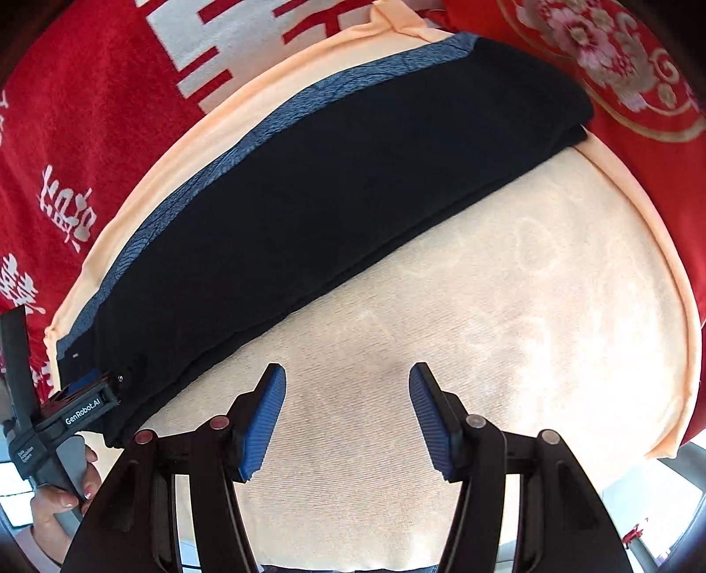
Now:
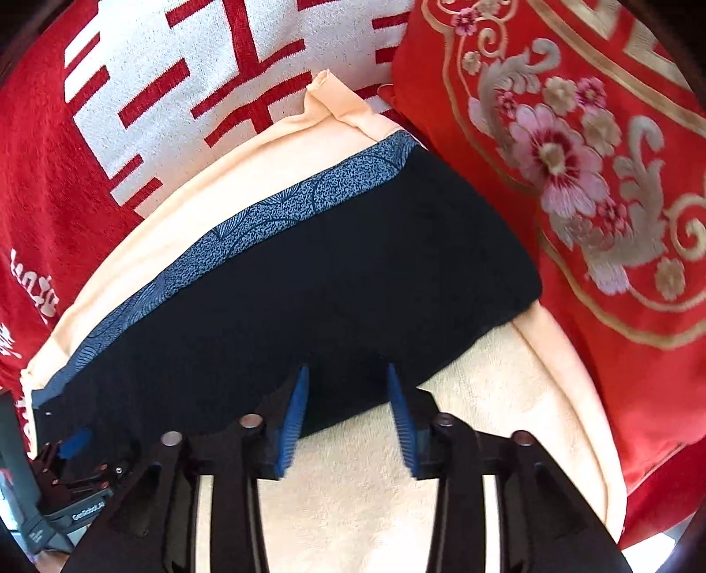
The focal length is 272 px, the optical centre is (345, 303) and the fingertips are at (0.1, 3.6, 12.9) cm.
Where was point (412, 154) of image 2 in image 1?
[480, 43]
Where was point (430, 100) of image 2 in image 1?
[482, 12]
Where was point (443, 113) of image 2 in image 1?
[494, 19]
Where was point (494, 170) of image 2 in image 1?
[539, 50]
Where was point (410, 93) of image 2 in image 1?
[462, 10]
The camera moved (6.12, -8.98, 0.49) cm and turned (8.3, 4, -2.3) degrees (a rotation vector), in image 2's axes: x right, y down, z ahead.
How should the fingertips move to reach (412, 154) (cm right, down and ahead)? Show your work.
Same point in image 1: (480, 43)
Lens distortion: too large to triangulate
Depth by eye: about 14.5 cm
Right of the camera: about 4.1 cm
Down from the camera: about -9.2 cm
Offset = (right, down, depth) - fingertips = (4.1, -9.2, 14.5) - (0.1, 3.6, 12.9) = (4.0, -12.8, 1.6) cm
Between the fingers? no
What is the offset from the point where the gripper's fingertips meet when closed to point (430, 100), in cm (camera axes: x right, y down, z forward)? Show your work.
Same point in image 1: (482, 12)
Lens distortion: too large to triangulate
Depth by eye: about 13.6 cm
Right of the camera: about 5.7 cm
Down from the camera: about -13.5 cm
Offset = (right, down, depth) - fingertips = (5.7, -13.5, 13.6) - (0.1, 3.6, 12.9) = (5.6, -17.1, 0.7) cm
Between the fingers? no
